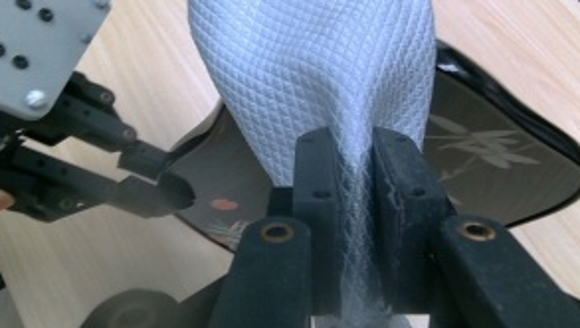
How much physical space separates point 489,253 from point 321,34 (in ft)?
0.197

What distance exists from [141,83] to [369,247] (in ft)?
1.126

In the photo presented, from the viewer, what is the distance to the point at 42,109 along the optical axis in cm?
14.2

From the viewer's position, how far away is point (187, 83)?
1.275 feet

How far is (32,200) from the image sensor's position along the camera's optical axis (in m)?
0.200

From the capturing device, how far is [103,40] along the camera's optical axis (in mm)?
397

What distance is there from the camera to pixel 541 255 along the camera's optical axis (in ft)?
1.172

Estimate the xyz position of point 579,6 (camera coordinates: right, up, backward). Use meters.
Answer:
(0.310, 0.168, -0.434)

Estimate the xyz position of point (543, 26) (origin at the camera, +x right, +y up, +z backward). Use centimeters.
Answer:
(26.3, 14.3, -42.4)

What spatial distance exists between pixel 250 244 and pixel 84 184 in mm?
175

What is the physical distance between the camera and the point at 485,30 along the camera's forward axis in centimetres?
41.9

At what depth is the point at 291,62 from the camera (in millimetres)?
99

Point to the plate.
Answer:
(497, 149)

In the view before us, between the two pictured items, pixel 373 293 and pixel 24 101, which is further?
pixel 24 101

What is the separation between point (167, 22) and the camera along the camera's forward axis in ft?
1.331

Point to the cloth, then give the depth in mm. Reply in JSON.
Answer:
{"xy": [319, 30], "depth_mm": 98}

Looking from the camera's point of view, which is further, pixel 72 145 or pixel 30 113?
pixel 72 145

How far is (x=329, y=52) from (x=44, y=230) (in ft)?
1.082

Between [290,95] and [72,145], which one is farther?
[72,145]
